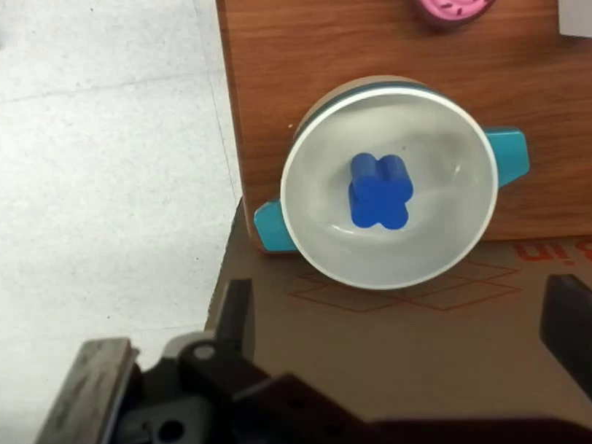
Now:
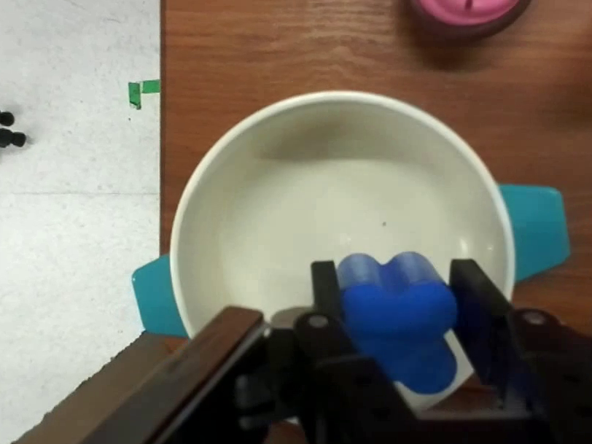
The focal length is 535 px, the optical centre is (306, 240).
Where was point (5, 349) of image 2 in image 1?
[28, 248]
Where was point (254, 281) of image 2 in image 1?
[319, 200]
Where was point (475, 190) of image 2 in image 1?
[470, 137]
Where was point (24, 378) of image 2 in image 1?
[53, 269]
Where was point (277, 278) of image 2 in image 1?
[333, 194]
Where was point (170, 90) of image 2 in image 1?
[238, 72]
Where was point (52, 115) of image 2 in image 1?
[10, 16]
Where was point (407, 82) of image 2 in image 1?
[412, 47]
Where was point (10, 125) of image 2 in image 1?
out of view
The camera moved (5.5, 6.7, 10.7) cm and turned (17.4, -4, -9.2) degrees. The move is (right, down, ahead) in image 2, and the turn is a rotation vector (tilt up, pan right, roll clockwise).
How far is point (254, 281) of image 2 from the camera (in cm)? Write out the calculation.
Match in image 1: (319, 200)
Lens distortion: small
Corrected for the turn = (319, 200) rotated by (-17.4, 4, 9.2) degrees = (350, 370)
Parallax in x = 350 - 254 = 96 px
Pixels from centre = 350 - 306 = 44 px
Depth = (focal length × move right - pixels from centre × move ahead) / parallax = (535 × 5.5 - 44 × 10.7) / 96 = (2942.5 - 470.8) / 96 = 2471.7 / 96 = 25.7 cm
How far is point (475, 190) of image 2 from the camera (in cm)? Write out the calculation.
Match in image 1: (470, 137)
Lens distortion: small
Corrected for the turn = (470, 137) rotated by (-17.4, 4, 9.2) degrees = (513, 331)
Parallax in y = 331 - 190 = 141 px
Pixels from centre = 331 - 240 = 91 px
Depth = (focal length × move down - pixels from centre × move ahead) / parallax = (535 × 6.7 - 91 × 10.7) / 141 = (3584.5 - 973.7) / 141 = 2610.8 / 141 = 18.5 cm
